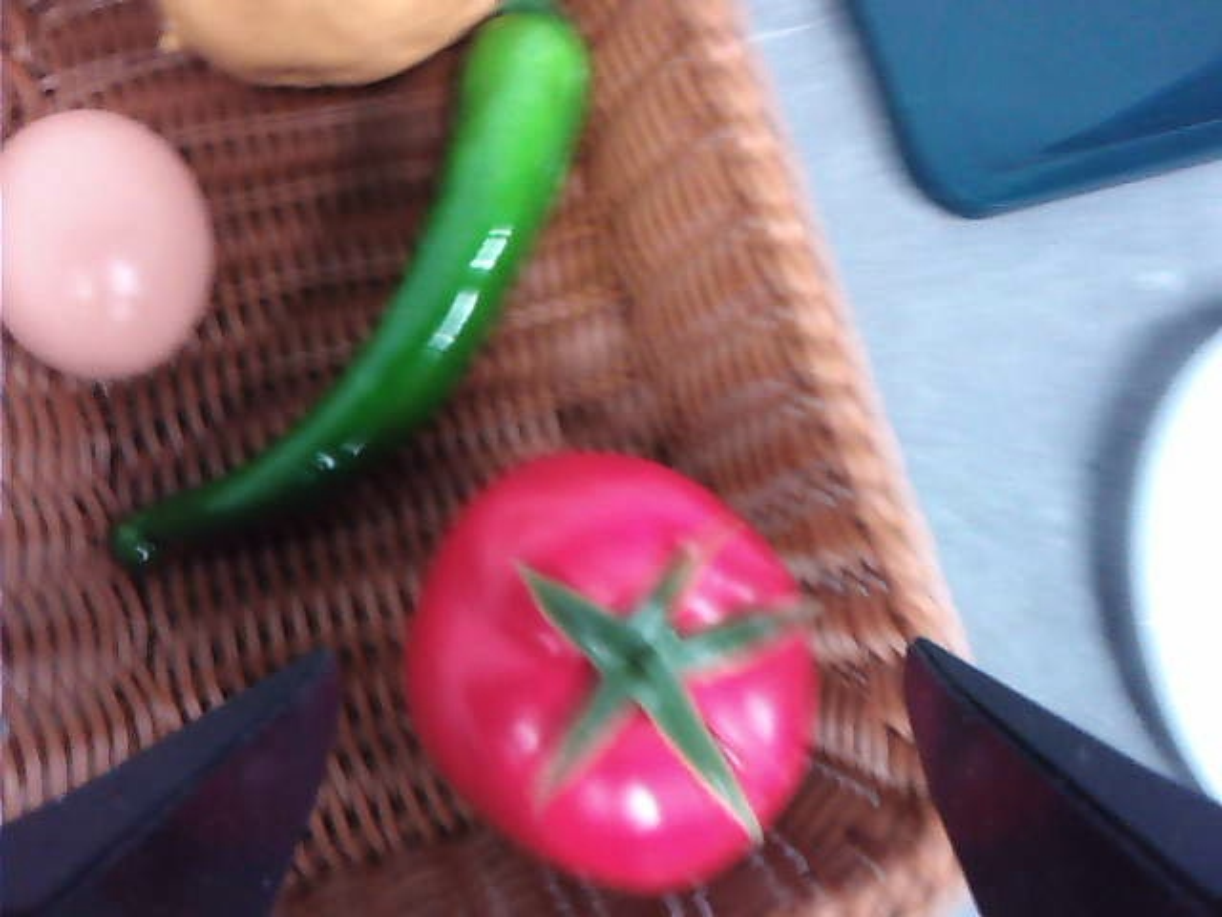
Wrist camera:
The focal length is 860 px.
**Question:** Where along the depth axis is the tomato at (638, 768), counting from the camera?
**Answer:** Roughly 0.150 meters from the viewpoint.

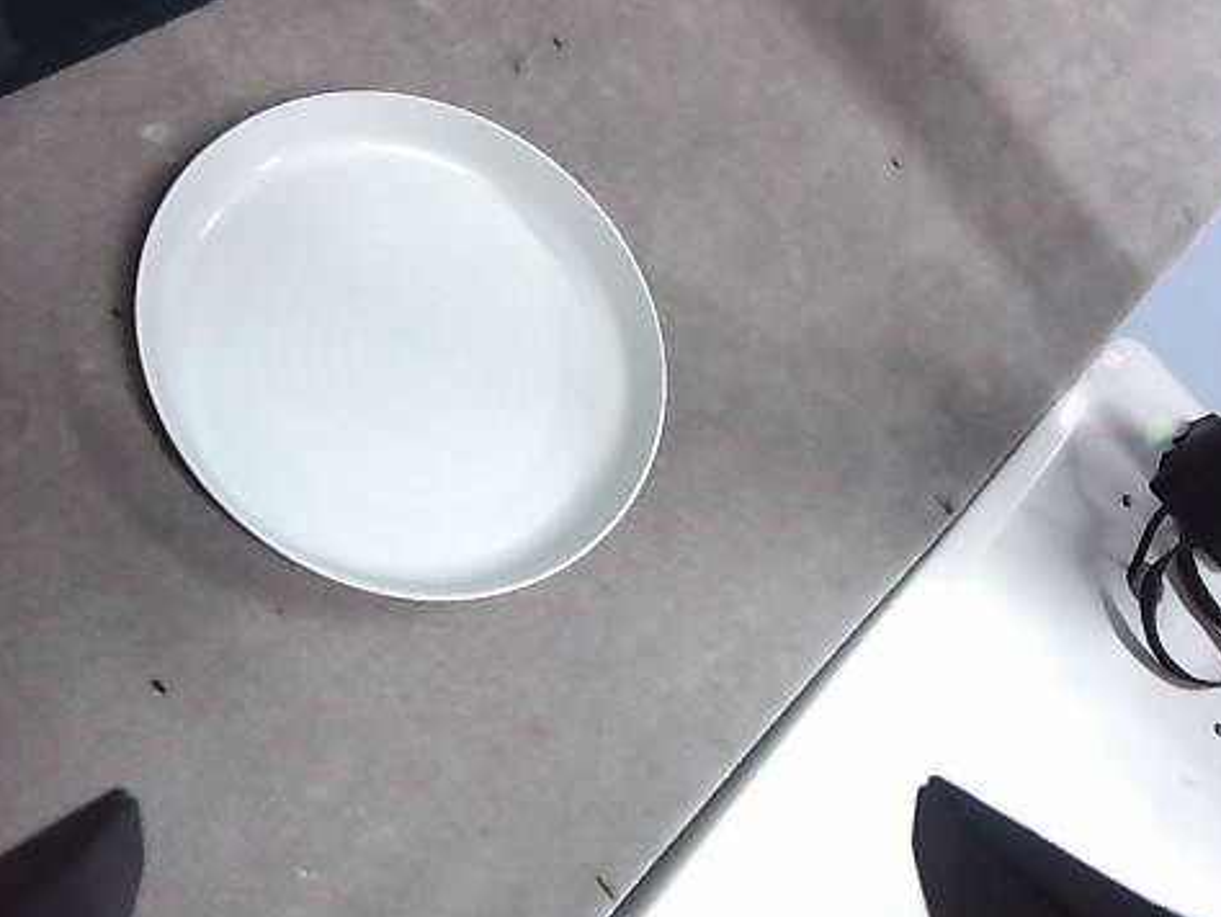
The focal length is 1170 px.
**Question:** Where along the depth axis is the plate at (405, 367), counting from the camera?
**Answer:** Roughly 0.413 meters from the viewpoint.

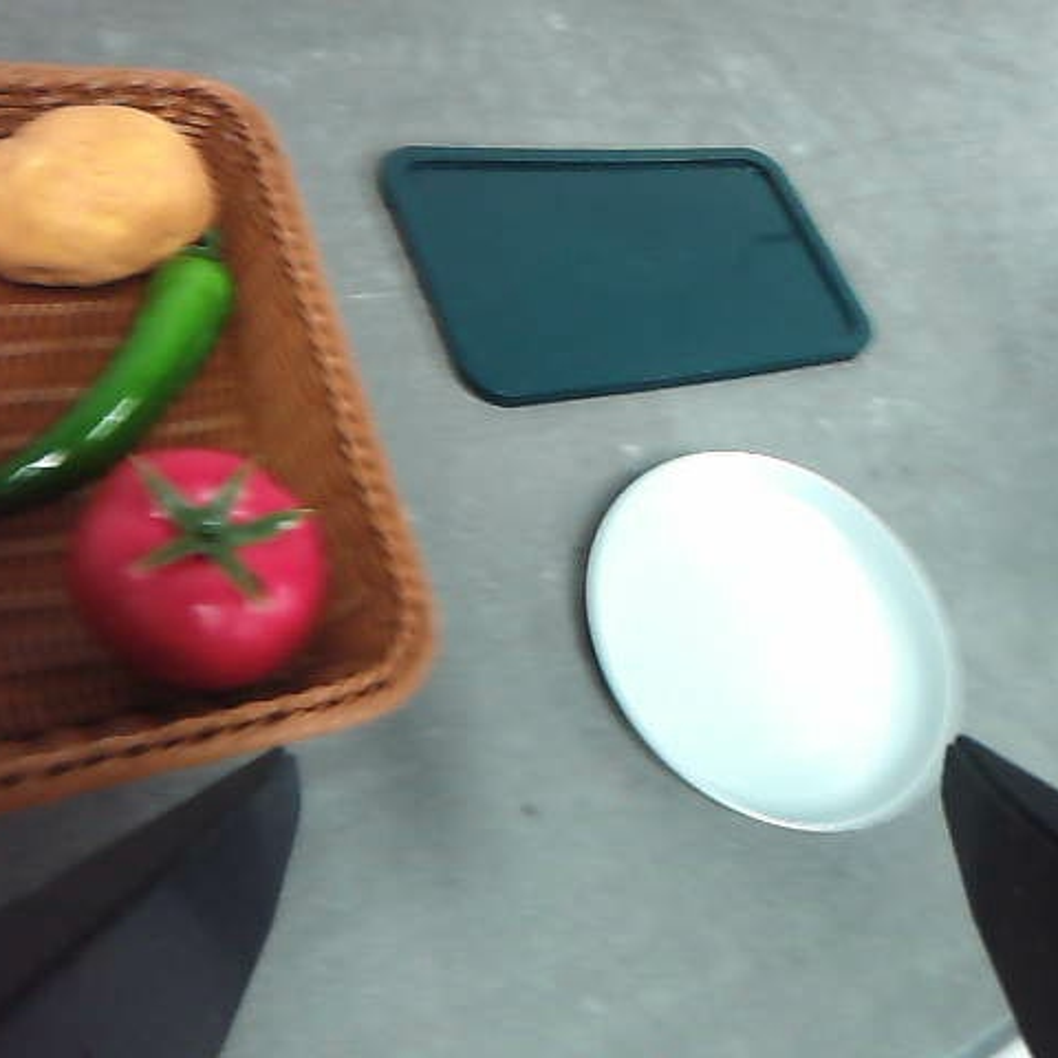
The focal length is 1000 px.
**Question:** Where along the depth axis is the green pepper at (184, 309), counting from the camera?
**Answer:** Roughly 0.399 meters from the viewpoint.

